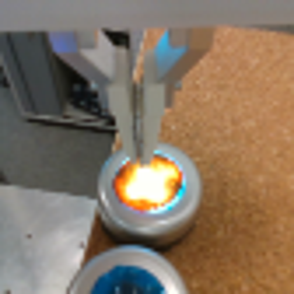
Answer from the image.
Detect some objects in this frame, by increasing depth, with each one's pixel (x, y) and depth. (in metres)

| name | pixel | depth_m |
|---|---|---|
| round silver container | [120, 257] | 0.202 |
| round silver container | [166, 225] | 0.219 |

